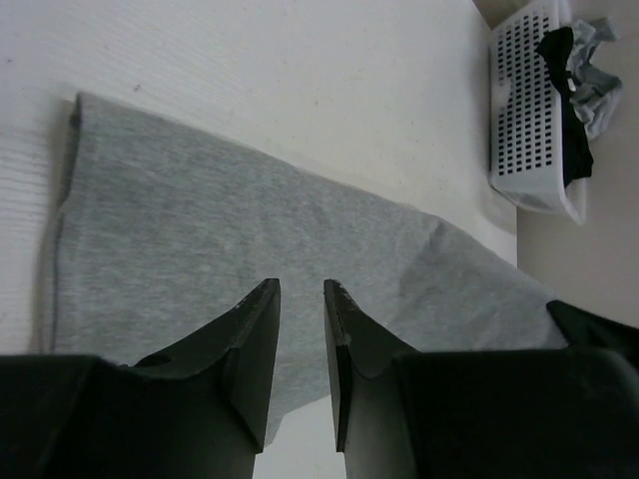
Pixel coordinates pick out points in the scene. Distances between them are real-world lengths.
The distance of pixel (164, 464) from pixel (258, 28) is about 28.5 centimetres.
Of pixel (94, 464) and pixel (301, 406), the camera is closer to pixel (94, 464).
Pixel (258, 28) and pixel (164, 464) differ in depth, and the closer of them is pixel (164, 464).
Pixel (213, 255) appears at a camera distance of 23.7 centimetres.
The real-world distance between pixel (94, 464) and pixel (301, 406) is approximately 27.1 centimetres.
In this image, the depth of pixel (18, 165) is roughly 16.8 centimetres.
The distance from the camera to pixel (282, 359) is 27.3 centimetres.
